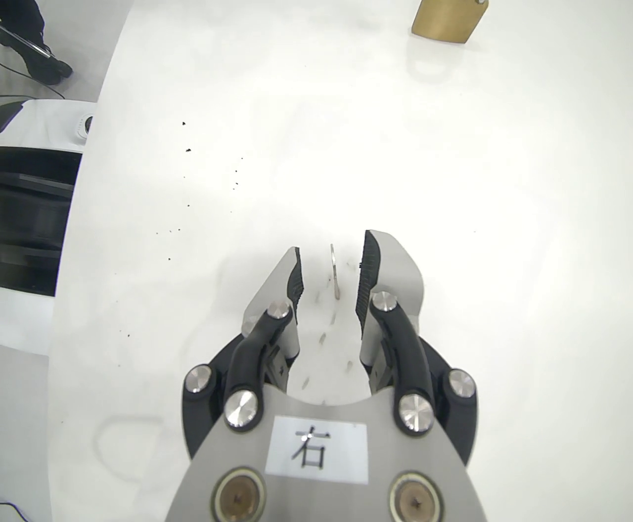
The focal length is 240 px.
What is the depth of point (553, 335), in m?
0.143
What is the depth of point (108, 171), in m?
0.162
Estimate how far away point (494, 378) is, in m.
0.142
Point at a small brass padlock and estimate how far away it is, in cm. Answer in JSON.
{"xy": [447, 21], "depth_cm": 15.4}
